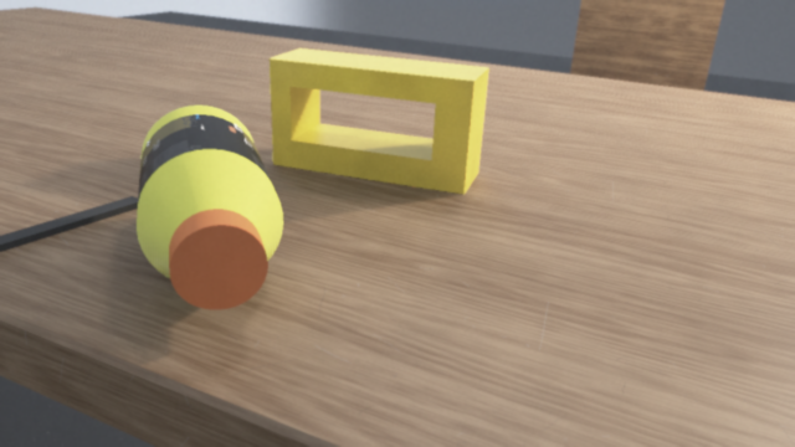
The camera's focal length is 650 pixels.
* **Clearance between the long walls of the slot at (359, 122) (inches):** 1.2 inches
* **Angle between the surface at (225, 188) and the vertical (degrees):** 57 deg
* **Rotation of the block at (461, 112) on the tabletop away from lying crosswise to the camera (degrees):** 18 deg
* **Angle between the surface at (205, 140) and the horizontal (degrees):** 2 deg
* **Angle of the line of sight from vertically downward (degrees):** 66 deg
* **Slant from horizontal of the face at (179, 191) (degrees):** 41 deg
